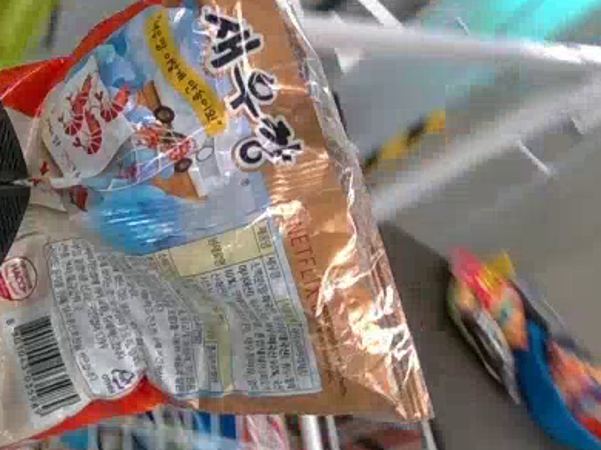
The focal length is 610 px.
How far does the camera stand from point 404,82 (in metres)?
2.22

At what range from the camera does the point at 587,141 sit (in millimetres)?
1591

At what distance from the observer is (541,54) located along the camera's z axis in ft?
1.36

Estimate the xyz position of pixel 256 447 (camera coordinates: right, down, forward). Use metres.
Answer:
(-0.033, 0.162, 0.452)

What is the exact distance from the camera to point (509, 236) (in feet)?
5.57

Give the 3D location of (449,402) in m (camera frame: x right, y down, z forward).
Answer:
(0.257, 0.312, 1.129)

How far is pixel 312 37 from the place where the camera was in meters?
0.37

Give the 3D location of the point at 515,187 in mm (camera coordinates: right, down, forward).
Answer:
(571, -106, 1701)

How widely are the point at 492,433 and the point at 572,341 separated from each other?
0.47 meters

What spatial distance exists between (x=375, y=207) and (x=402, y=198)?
26 mm

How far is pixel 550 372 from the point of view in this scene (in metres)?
1.40

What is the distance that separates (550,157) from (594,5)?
1.727ft

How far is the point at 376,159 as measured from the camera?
2.19 meters

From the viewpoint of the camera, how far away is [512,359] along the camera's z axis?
4.436 feet

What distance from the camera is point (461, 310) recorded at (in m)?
1.28

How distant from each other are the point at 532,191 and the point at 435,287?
50.6cm
